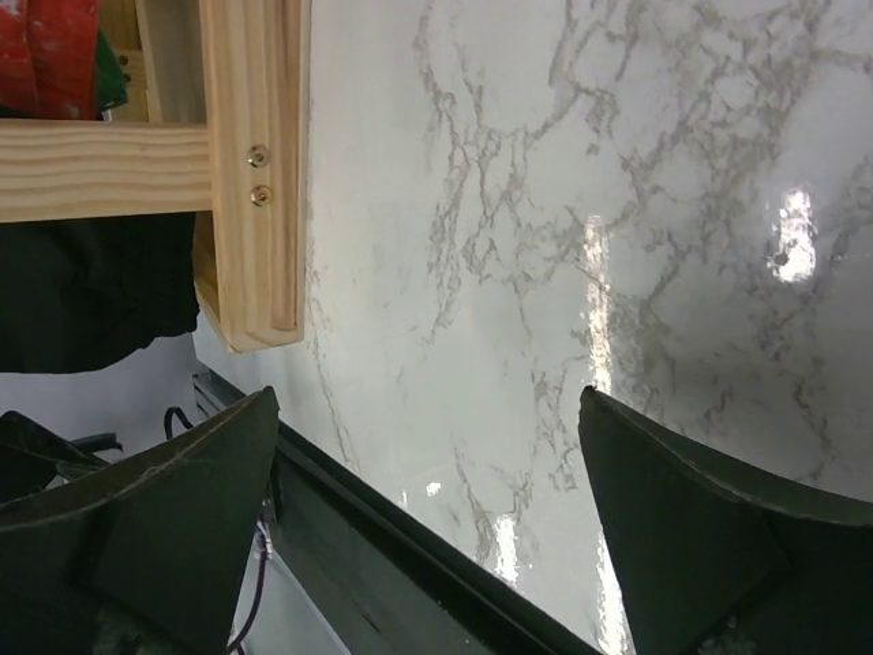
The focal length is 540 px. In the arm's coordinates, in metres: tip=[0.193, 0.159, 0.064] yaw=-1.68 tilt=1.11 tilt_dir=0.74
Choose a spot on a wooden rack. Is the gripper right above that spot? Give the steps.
Wooden rack: at (216, 153)
Going straight down, the gripper lands at: (558, 370)
Offset right in the image ≈ -0.202 m
Offset up in the image ≈ 0.081 m
Image right, in the arm's axes = (cos(yaw), sin(yaw)) = (cos(-1.68), sin(-1.68)) = (-0.109, -0.994)
Image up, in the arm's axes = (-sin(yaw), cos(yaw)) = (0.994, -0.109)
Move = offset right × image right + offset up × image up = -0.202 × (-0.109, -0.994) + 0.081 × (0.994, -0.109) = (0.103, 0.192) m
New position = tip + move = (0.193, 0.159) + (0.103, 0.192) = (0.296, 0.351) m
Length of the move = √(0.103² + 0.192²) = 0.218 m
Lined up (within 0.02 m)? 0.218 ≥ 0.02, so no
